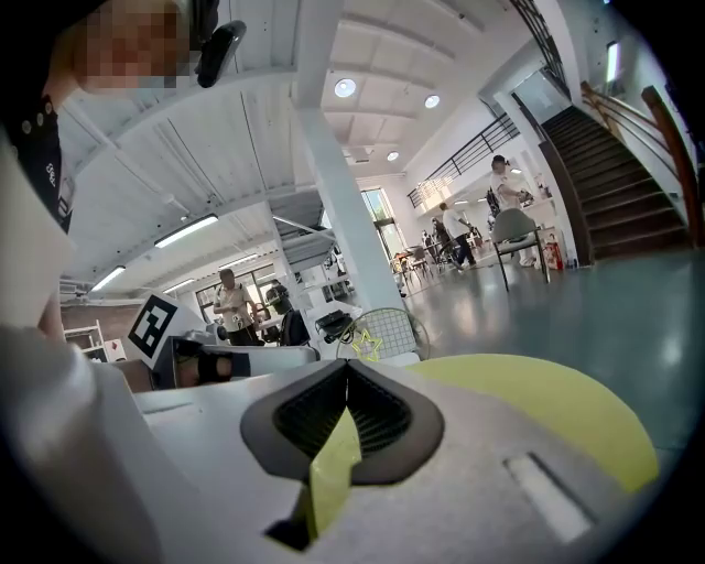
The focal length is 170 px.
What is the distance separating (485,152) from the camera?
3341 mm

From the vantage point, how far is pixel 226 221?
2678 mm

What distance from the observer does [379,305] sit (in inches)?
42.67

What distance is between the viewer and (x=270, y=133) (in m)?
1.43

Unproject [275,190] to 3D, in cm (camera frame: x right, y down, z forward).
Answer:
(-124.1, -147.8, 247.1)

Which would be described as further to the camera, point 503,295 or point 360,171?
point 360,171

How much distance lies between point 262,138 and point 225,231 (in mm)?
2291

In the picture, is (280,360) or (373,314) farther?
(373,314)

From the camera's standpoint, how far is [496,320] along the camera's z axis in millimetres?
1085

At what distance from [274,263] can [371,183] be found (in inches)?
188.31

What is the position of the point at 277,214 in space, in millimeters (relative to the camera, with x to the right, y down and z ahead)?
(-726, -636, 1522)

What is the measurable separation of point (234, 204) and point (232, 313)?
1.75 meters

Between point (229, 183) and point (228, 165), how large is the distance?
35.7cm

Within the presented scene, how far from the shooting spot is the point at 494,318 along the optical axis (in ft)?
3.65

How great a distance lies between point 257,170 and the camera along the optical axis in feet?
6.24

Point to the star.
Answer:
[367,344]

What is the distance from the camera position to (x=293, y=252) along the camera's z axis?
5.429 feet

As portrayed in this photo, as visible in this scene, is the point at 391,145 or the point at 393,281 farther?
the point at 391,145
